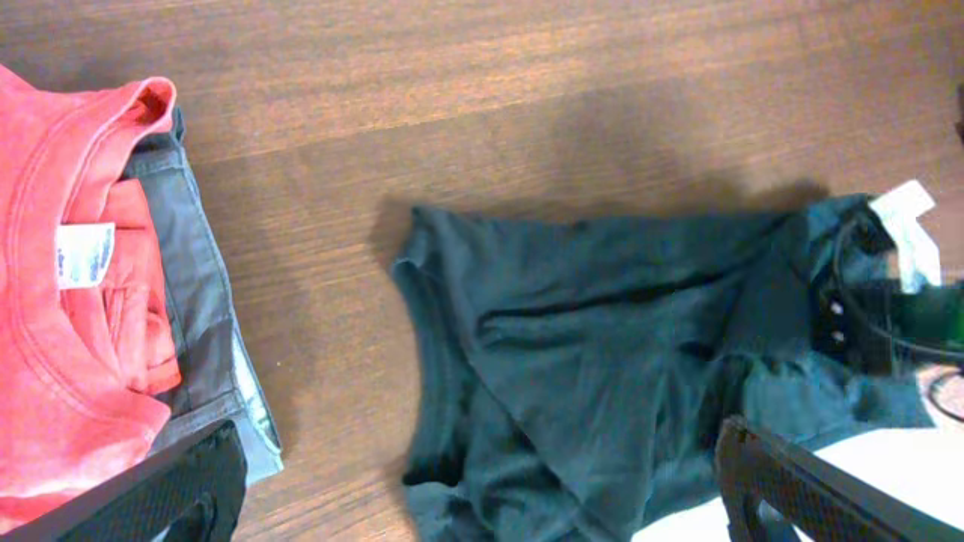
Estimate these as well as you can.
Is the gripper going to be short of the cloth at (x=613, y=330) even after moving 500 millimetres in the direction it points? No.
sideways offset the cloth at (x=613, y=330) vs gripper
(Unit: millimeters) 103 millimetres right.
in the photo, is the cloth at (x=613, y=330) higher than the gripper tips Yes.
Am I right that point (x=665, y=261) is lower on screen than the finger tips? No.
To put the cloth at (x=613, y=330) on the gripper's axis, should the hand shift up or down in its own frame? Down.
